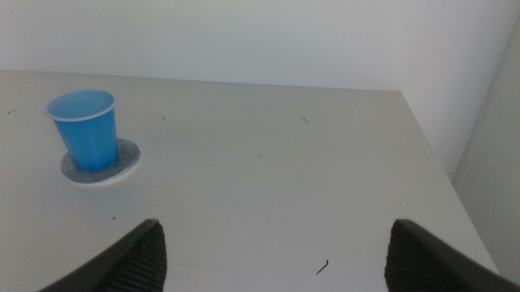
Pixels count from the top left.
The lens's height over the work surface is 26.7 centimeters.
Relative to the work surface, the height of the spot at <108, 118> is 6.8 centimeters.
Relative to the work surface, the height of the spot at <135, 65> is 2.3 centimeters.
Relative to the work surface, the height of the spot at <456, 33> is 10.1 centimeters.
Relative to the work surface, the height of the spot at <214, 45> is 6.6 centimeters.
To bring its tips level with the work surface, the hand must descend 17.4 centimeters.
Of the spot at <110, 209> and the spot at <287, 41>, the spot at <110, 209> is lower.
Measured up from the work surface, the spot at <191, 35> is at 8.1 centimeters.
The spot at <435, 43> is 8.4 centimeters above the work surface.
